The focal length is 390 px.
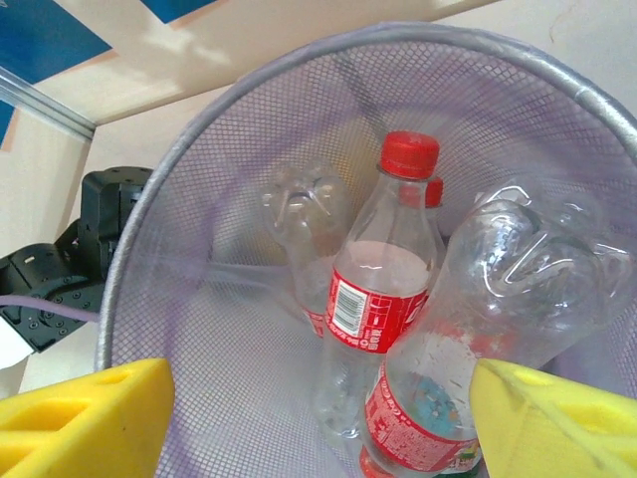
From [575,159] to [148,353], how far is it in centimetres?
23.9

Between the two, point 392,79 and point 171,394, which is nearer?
point 171,394

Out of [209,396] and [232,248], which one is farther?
[232,248]

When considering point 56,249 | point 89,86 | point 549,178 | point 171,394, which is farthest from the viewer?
point 89,86

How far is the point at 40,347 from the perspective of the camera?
31.6 cm

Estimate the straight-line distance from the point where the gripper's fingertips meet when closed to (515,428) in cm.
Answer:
4.2

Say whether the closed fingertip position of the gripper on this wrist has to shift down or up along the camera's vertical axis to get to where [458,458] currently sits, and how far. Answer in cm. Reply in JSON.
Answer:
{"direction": "down", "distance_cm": 8.2}

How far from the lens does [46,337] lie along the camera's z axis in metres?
0.315

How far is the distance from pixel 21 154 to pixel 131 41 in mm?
358

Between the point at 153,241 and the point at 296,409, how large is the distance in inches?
6.58

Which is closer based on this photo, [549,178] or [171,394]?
[171,394]

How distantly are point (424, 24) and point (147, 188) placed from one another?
0.172 metres

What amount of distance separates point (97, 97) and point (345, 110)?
744 millimetres

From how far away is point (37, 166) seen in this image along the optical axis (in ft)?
2.629

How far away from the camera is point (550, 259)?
6.27 inches

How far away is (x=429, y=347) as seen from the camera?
19.8 centimetres

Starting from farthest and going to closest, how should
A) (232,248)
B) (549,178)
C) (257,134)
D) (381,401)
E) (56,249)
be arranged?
1. (56,249)
2. (232,248)
3. (257,134)
4. (381,401)
5. (549,178)

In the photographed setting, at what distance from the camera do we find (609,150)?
0.136m

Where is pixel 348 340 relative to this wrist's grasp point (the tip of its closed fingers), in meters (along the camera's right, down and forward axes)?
(0.019, 0.029, 0.150)

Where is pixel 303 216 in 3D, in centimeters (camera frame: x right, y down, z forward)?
(-0.8, -1.4, 24.7)

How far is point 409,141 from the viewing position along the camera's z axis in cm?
19.5

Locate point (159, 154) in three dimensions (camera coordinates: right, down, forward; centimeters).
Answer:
(-28.8, -15.5, 71.6)

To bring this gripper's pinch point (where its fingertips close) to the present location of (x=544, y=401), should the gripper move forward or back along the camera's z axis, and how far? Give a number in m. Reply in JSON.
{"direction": "back", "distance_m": 0.024}

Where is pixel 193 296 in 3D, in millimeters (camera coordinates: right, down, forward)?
(-84, 39, 267)

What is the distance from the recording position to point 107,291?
221mm

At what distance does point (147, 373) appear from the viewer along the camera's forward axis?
0.082 meters
